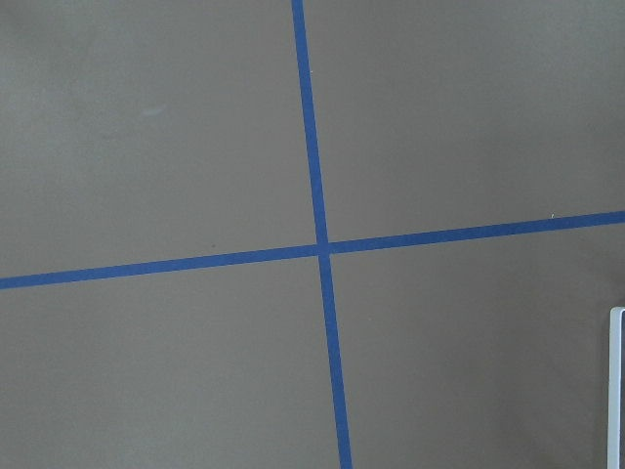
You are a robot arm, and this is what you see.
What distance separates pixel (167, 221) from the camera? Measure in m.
~0.411 meters.
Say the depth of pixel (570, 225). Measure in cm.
~38.5 centimeters.
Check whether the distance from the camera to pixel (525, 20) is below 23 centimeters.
No.
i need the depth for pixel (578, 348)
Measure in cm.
~37.9 centimeters.
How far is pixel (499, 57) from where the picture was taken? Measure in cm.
~39.7 centimeters.
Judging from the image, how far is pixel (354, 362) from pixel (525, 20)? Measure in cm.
~33.6 centimeters.
